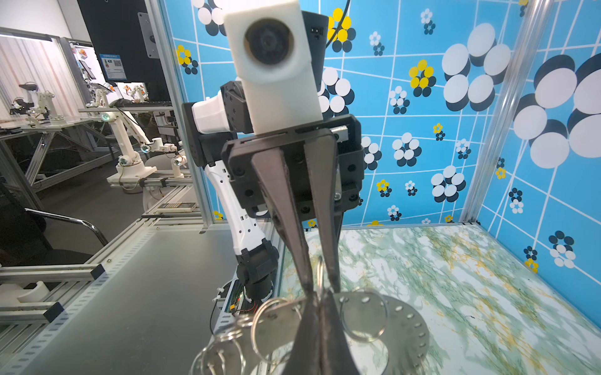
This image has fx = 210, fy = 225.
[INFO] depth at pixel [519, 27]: 590mm
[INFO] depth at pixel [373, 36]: 587mm
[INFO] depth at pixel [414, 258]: 646mm
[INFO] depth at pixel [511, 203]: 691mm
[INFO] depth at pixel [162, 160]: 1125mm
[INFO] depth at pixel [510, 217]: 696mm
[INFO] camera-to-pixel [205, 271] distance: 593mm
